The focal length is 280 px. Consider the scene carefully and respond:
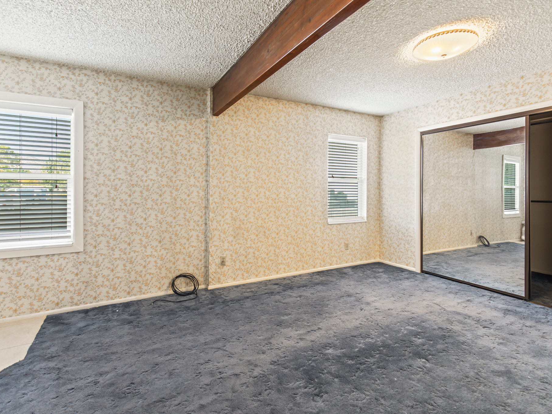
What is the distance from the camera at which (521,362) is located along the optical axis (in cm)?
199

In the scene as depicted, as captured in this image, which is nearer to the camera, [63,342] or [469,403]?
[469,403]

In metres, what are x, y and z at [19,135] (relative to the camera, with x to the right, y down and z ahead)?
(-2.47, -0.69, 2.65)

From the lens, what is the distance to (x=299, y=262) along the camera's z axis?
13.5 ft

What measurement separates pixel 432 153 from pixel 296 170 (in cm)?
198

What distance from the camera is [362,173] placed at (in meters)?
4.74

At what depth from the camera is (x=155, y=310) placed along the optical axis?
2845mm

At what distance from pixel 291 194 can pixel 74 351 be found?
2.90m

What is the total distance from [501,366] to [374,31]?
103 inches

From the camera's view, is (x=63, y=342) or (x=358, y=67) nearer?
(x=63, y=342)

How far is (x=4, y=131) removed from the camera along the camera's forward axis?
260 centimetres

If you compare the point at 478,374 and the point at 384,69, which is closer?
the point at 478,374

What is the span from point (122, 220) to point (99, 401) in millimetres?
1854

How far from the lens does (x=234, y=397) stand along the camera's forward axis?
1.64m

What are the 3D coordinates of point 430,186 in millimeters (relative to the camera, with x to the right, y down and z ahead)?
(2249, -296, 4109)

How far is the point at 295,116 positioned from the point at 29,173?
10.3 ft

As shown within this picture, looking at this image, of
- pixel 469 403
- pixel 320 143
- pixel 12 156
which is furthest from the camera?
pixel 320 143

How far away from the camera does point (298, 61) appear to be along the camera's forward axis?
8.90 feet

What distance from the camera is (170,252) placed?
328cm

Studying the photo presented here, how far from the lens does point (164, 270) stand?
3.26 m

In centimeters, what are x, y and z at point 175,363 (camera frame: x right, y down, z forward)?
(-71, 110, 196)

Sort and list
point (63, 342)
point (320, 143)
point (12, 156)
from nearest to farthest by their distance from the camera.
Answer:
point (63, 342), point (12, 156), point (320, 143)

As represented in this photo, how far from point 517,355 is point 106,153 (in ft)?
13.2
